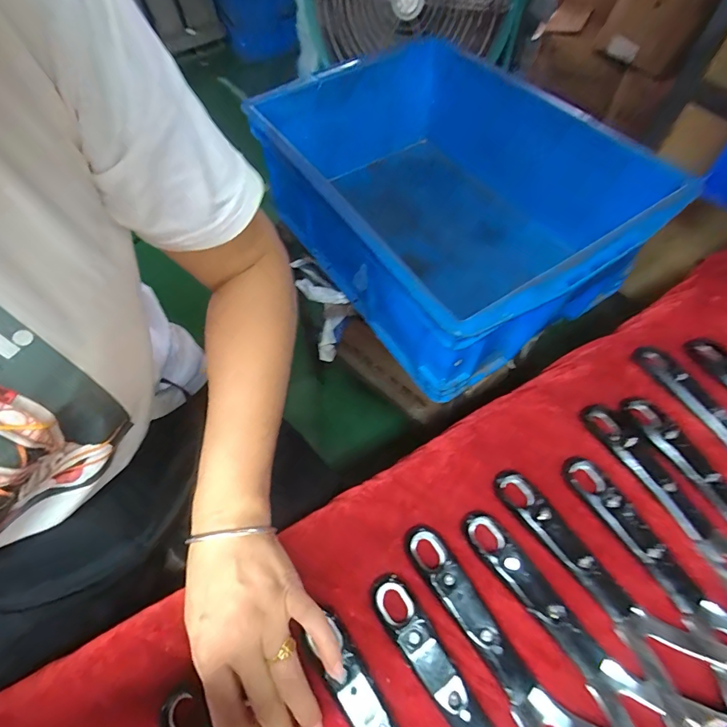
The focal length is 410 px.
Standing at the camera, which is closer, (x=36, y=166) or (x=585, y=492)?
(x=36, y=166)

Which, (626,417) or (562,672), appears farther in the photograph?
(626,417)

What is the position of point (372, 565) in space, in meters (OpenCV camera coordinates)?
(0.007, 0.159, 0.324)

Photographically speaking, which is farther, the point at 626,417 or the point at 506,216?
the point at 506,216

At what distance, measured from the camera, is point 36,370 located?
0.208 meters

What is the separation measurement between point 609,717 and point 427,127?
2.625ft

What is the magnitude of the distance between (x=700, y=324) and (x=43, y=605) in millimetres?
697

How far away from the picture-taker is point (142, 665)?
29.8 centimetres

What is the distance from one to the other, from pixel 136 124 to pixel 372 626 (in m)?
0.351

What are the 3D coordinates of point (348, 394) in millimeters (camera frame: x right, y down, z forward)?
(-40, 83, 1094)

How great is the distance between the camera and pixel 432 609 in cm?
30.7

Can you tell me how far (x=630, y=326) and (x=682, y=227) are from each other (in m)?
0.663

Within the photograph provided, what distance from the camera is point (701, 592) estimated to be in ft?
0.999

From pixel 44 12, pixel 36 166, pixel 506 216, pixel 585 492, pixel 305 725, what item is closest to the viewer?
pixel 44 12

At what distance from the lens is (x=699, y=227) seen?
34.30 inches

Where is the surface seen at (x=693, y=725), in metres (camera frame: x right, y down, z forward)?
(0.206, 0.226, 0.256)

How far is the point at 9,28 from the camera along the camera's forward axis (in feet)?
0.520

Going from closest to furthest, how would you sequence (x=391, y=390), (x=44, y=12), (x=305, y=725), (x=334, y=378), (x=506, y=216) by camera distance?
(x=44, y=12) → (x=305, y=725) → (x=506, y=216) → (x=391, y=390) → (x=334, y=378)

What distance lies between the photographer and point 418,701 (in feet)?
0.920

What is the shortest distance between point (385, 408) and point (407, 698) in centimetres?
78.2

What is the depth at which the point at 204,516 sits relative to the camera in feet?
0.961

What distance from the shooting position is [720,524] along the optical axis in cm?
33.0

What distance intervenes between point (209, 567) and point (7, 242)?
0.708 ft
